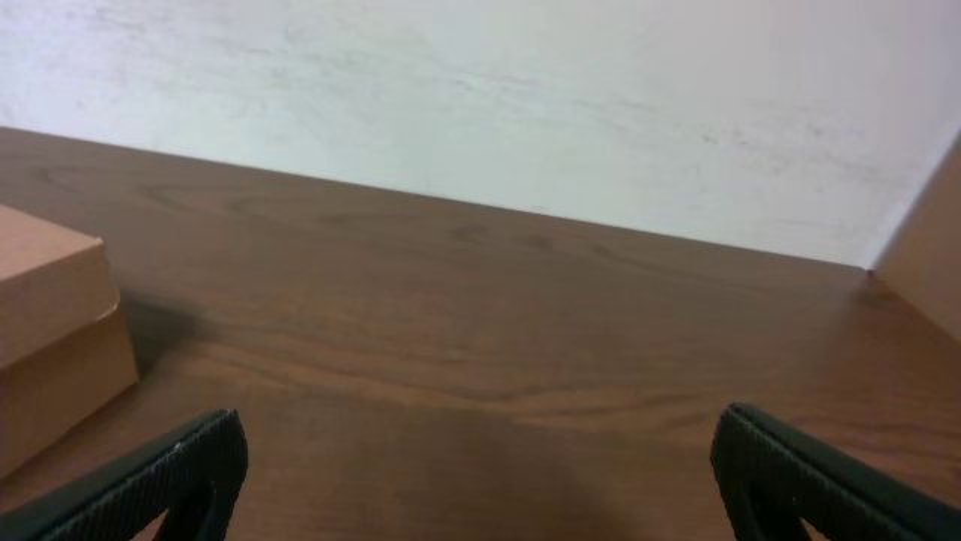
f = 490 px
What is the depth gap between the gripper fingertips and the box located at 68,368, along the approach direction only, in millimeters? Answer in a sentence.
Moving straight along its axis, the tool tip reaches the level of the box located at 68,368 after 131 millimeters.
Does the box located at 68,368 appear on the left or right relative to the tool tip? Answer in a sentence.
Relative to my fingers, the box located at 68,368 is on my left.
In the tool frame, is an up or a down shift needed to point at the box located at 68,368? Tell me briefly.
Go down.
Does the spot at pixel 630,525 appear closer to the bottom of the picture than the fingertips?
Yes.
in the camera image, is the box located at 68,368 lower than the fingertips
No.
